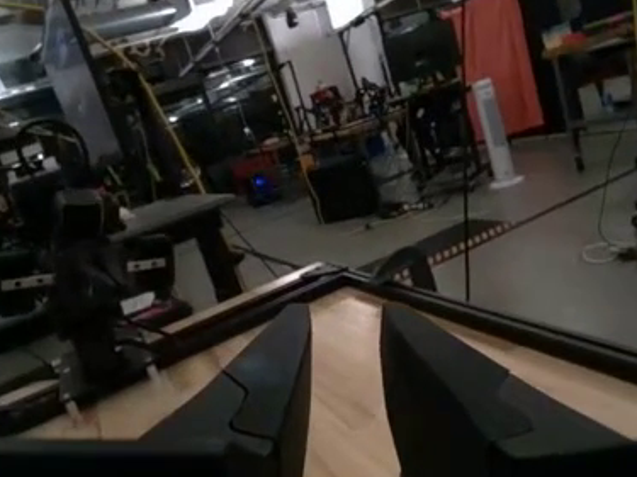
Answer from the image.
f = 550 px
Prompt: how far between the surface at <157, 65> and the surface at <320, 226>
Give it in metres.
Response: 2.386 metres

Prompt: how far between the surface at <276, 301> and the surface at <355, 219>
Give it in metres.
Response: 4.070 metres

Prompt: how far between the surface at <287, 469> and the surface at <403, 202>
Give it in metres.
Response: 4.841 metres

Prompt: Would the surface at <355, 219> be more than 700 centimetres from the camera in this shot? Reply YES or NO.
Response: NO

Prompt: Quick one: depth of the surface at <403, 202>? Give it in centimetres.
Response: 484.7 centimetres

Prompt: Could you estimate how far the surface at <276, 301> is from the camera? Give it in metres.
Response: 0.824 metres

